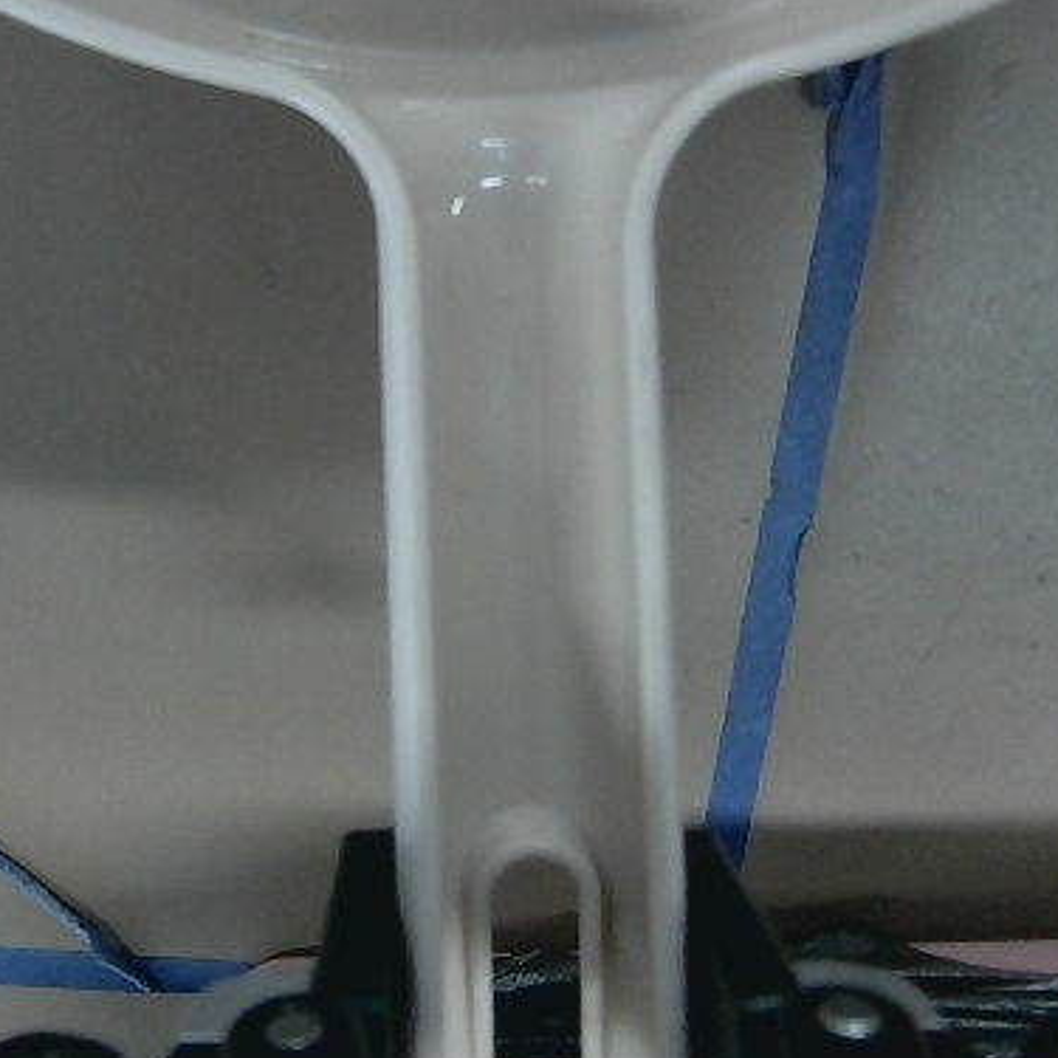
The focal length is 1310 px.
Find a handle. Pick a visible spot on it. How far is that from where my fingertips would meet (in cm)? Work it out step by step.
Where the fingertips would meet: at (526, 917), depth ≈ 16.0 cm
Handle: at (534, 689), depth ≈ 15.0 cm
Ahead = object depth − fingertip depth = 15.0 − 16.0 = -1.0 cm
Right of the fingertips ≈ 0.0 cm
Down from the fingertips ≈ -3.0 cm
Straight-line distance = √(ahead² + right² + down²) = √((-1.0)² + 0.0² + (-3.0)²) = 3.2 cm
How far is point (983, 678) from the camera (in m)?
0.265
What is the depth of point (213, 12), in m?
0.180
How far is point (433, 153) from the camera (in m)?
0.154
